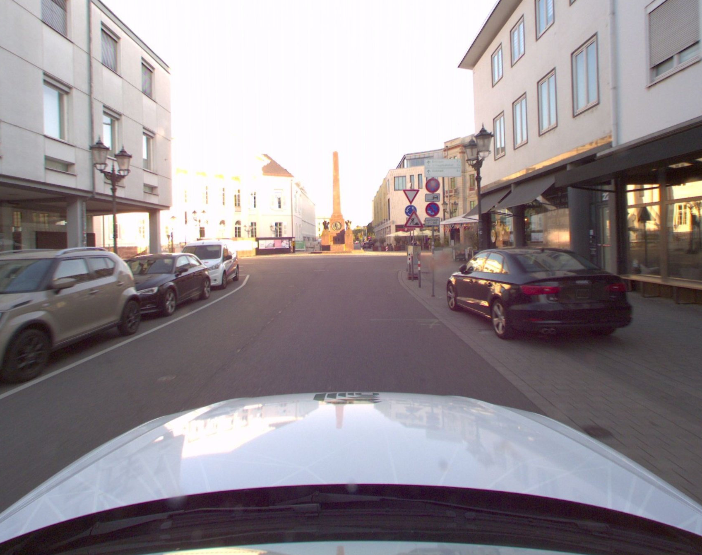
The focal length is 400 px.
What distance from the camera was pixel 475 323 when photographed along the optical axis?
24.8 feet

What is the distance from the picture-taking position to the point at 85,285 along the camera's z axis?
6005 millimetres

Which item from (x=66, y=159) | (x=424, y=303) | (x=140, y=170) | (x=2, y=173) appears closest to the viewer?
(x=424, y=303)

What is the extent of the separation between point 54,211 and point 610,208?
76.6ft

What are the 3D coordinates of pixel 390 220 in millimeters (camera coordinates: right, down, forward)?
(6931, -10136, 71593)

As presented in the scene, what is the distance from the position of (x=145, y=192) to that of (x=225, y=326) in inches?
591

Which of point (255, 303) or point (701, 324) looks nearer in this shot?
point (701, 324)

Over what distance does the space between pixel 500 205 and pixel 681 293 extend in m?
8.35

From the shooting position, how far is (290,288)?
1371 centimetres

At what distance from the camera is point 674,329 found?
21.5 ft

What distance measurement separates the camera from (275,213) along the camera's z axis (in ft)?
228

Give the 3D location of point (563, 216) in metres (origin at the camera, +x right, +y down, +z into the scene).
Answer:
(7.54, -2.16, 14.31)

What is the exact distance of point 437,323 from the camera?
7683 mm

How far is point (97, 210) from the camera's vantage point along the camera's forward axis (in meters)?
19.9

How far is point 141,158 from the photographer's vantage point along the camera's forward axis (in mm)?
18903

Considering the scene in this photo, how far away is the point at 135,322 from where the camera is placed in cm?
735

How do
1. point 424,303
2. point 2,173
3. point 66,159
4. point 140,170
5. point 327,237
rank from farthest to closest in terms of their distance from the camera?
point 327,237, point 140,170, point 66,159, point 2,173, point 424,303

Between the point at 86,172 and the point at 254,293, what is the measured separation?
8.84 m

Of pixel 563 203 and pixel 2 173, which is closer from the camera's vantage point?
pixel 2 173

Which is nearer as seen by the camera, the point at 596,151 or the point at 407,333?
the point at 407,333

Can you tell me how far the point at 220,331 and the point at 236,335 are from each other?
645 mm

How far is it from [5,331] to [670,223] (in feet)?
39.9

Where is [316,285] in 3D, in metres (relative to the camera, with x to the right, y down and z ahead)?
(-1.27, 0.24, 14.57)
